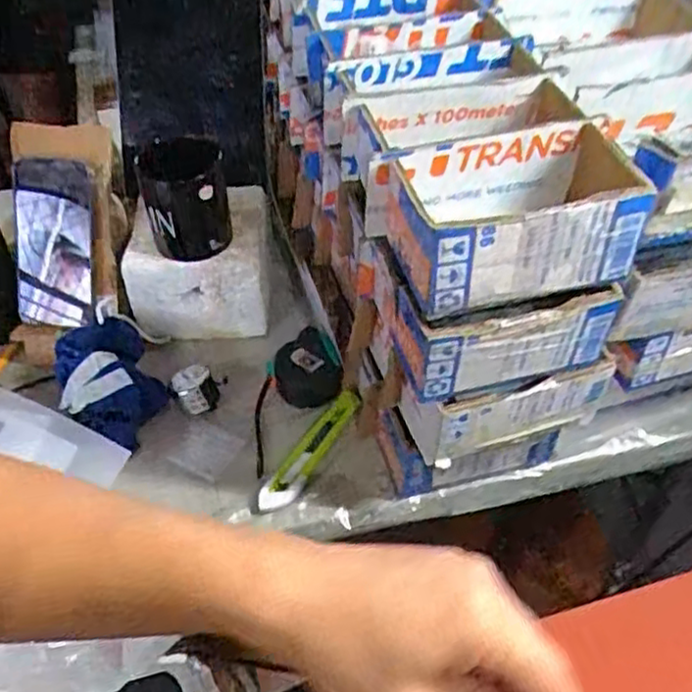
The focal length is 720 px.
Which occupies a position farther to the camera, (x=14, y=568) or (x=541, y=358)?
(x=541, y=358)

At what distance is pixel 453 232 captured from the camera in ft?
1.466

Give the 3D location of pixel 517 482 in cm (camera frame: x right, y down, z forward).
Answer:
(17.1, 13.7, 71.9)

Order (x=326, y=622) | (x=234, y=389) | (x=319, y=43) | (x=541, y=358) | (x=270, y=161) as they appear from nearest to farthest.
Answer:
1. (x=326, y=622)
2. (x=541, y=358)
3. (x=319, y=43)
4. (x=234, y=389)
5. (x=270, y=161)

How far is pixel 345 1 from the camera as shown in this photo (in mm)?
695

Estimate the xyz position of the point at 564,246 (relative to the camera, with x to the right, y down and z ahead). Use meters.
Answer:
(0.144, -0.066, 0.476)

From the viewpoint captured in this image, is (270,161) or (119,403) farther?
(270,161)

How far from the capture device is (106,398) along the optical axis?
2.336 feet

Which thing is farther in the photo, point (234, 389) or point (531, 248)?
point (234, 389)

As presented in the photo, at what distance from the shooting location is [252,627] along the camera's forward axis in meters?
0.293

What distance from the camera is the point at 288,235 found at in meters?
0.891

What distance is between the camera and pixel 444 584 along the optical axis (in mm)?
292

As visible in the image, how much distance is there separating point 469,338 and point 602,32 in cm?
43.8

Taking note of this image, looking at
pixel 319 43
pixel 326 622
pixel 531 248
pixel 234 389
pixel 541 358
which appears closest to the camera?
pixel 326 622

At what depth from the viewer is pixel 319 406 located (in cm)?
77.8

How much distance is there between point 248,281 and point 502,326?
344mm

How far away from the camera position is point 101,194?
81.4 cm

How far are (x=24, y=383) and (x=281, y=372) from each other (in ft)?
0.975

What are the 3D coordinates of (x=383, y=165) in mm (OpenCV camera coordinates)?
(27, -128, 510)

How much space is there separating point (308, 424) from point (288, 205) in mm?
274

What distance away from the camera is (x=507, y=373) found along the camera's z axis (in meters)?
0.558

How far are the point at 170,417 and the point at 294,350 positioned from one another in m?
0.147

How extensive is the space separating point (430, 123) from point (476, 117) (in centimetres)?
4.0
